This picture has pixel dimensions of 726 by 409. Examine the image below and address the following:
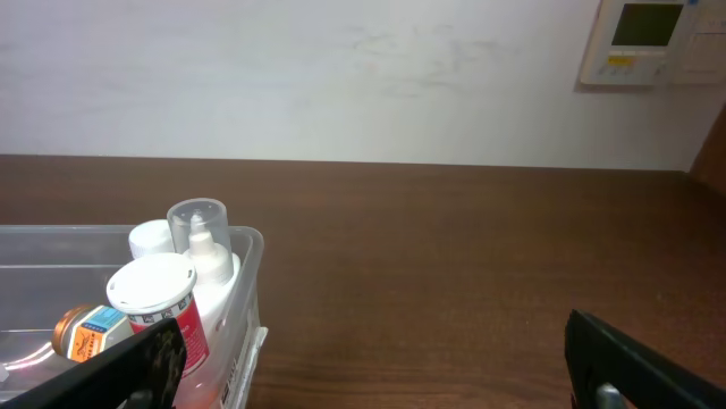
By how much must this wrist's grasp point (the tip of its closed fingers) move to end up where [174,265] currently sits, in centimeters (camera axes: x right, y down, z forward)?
(-8.4, -0.7, 7.2)

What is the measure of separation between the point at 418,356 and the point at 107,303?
250 millimetres

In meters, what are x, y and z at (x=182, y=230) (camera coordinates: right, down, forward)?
(-0.097, 0.015, 0.200)

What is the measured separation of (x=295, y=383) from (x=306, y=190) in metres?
0.307

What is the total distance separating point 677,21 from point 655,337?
0.450 m

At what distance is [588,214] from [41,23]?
2.686ft

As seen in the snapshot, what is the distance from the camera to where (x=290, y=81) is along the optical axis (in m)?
0.566

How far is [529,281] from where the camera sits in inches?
14.69

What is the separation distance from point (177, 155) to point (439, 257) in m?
0.479

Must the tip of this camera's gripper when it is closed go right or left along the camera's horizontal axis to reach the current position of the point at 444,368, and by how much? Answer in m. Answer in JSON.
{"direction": "right", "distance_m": 0.065}

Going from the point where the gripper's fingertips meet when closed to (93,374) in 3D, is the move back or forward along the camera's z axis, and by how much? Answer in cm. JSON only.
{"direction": "back", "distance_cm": 3.1}

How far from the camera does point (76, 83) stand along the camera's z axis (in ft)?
1.872

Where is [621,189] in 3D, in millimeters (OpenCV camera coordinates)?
(401, -22, 560)

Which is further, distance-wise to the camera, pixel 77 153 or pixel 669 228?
pixel 77 153

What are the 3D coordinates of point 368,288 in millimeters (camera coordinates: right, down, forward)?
(8, 83, 360)

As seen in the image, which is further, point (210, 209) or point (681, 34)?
point (681, 34)

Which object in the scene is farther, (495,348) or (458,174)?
(458,174)

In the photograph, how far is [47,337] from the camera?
0.298m

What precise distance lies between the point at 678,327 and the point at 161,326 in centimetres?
41.4

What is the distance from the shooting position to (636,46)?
518 mm

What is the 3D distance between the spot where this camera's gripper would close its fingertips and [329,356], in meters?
0.215

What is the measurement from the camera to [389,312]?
33.2 centimetres

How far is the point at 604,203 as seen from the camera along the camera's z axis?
519 mm

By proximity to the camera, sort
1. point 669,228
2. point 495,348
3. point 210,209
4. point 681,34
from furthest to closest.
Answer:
point 681,34 > point 669,228 > point 495,348 > point 210,209

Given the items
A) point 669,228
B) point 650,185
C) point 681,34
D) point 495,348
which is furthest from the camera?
point 650,185

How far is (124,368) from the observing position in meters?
0.068

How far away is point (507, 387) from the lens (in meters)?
0.269
